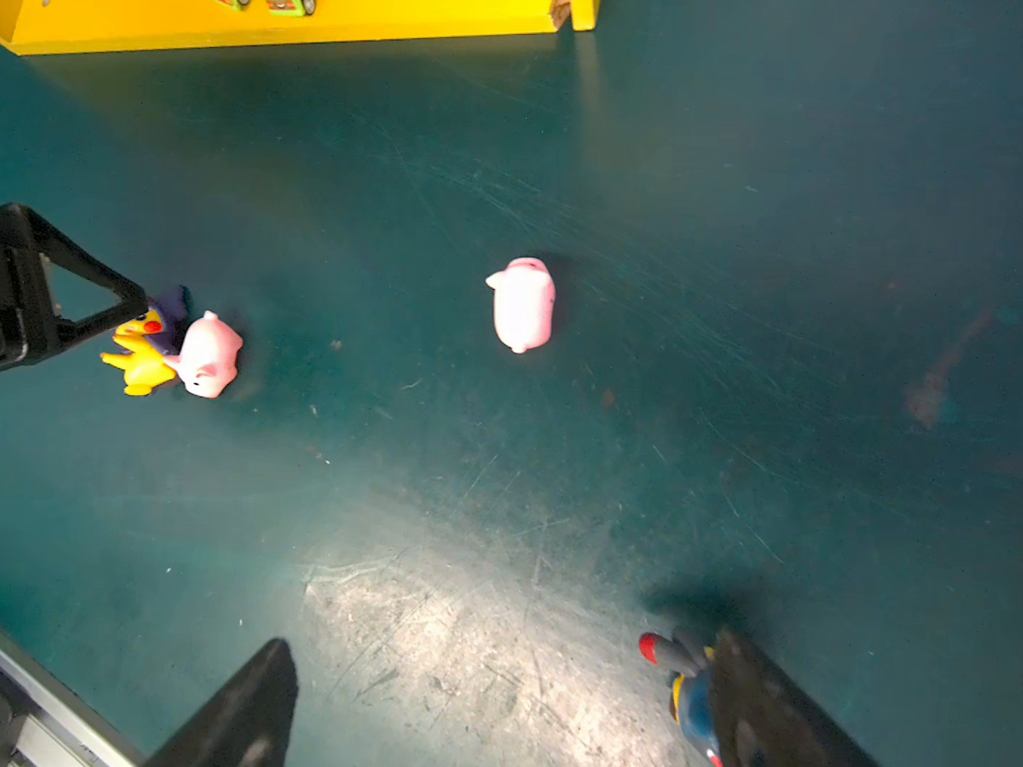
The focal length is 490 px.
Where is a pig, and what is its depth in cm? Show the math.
Pixel: (204, 366)
Edges: (184, 383), (231, 329)
Size in pixels = √((231 - 184)² + (383 - 329)²) = 72 px
Real size ≈ 4.2 cm
Depth = focal length × real size / size in pixels = 490 × 4.2 / 72 = 28.6 cm
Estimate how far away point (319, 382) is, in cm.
30.2
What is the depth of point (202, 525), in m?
0.310
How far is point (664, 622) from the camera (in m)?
0.230
